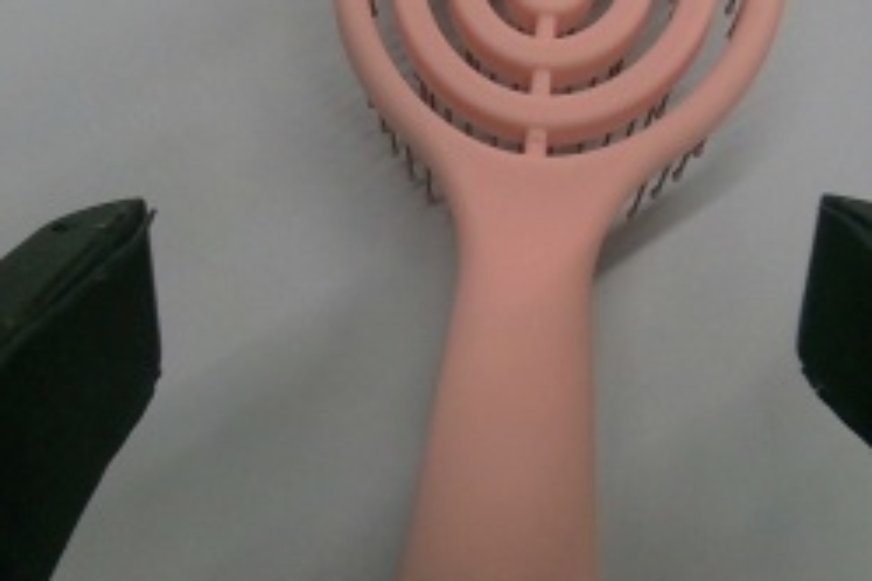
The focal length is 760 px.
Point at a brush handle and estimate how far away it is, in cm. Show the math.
Position in the image: (499, 554)
Edge pixels: (432, 418), (590, 418)
Span in pixels = 590 - 432 = 158 px
True span ≈ 2.1 cm
Depth = focal length × true span / span in pixels = 760 × 2.1 / 158 = 10.1 cm
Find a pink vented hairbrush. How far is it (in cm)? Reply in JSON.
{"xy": [604, 40], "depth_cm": 12.1}
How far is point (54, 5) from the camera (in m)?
0.167
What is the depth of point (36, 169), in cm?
14.9
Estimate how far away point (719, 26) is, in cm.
15.8
